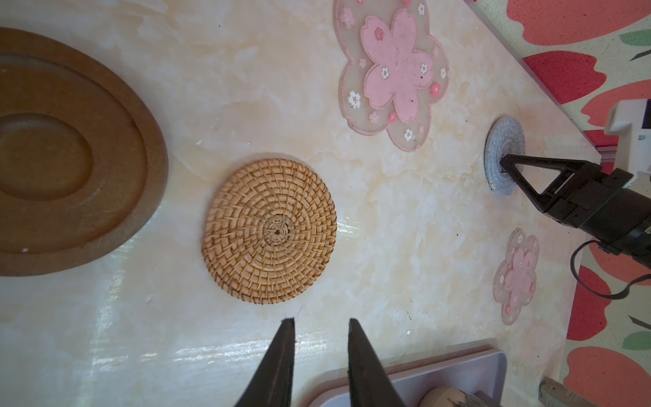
would 5 cm of forward travel leave the gripper short of the rattan coaster seen at (x=269, y=230) yep
how much left or right till im lined up with the rattan coaster seen at (x=269, y=230)
Use cm. That's 3.8 cm to the left.
